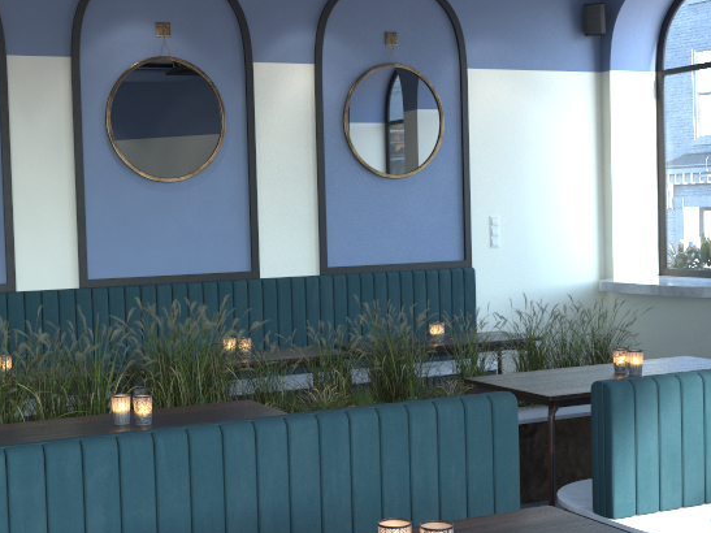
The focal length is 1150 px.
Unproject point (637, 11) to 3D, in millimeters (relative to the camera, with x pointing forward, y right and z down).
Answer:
(9386, 2251, -2045)

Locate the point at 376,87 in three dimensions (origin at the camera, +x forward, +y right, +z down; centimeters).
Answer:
(857, 15, -132)

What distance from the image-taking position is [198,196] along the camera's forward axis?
7.96m

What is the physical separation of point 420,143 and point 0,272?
10.7 ft

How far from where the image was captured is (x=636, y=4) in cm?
933

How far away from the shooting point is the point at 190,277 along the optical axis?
26.0 ft

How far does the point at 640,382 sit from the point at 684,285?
4425mm

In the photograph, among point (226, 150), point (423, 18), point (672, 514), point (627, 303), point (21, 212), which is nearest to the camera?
point (672, 514)

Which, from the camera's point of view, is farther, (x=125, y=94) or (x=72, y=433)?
(x=125, y=94)

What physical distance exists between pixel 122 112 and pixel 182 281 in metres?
1.22

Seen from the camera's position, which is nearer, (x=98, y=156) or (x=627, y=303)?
(x=98, y=156)

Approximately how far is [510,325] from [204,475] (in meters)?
5.94

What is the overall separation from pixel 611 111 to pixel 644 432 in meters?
5.58

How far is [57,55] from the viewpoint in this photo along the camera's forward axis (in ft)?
24.5

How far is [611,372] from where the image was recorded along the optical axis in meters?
5.89

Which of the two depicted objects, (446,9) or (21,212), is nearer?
(21,212)

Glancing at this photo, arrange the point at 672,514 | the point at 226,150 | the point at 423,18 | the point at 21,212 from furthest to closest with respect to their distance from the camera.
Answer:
the point at 423,18
the point at 226,150
the point at 21,212
the point at 672,514

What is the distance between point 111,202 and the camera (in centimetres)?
767

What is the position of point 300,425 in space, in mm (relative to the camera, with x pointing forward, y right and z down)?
(3656, -174, 506)

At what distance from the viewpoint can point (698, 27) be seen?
9255mm

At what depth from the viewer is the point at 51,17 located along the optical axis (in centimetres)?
745

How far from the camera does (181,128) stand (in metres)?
7.87

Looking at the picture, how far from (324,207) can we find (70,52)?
211 centimetres
